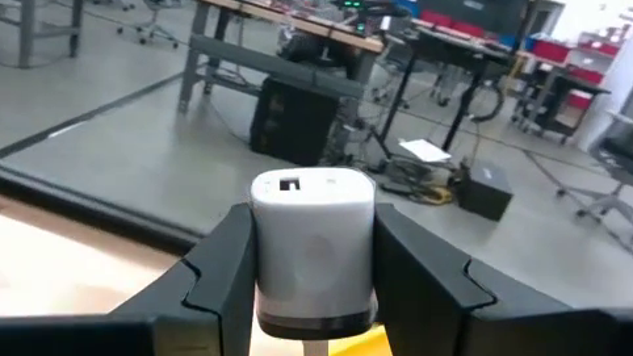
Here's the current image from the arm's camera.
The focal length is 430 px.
[request] Tell me how far into the scene the little white charger block seen at (311, 244) sits, measured from the camera. (Unit: m) Roughly is fine. Just the number.
[reply] 0.1
[request] Tell me how far into the scene the surface at (623, 46) sits, measured from the camera. (Unit: m) Roughly is fine. Just the number.
[reply] 5.0
[request] Tell me how far into the scene the surface at (569, 5) sits, measured from the camera. (Unit: m) Roughly is fine. Just the number.
[reply] 4.9
[request] Tell me how far into the scene the surface at (369, 24) sits, measured from the camera. (Unit: m) Roughly is fine. Just the number.
[reply] 2.9
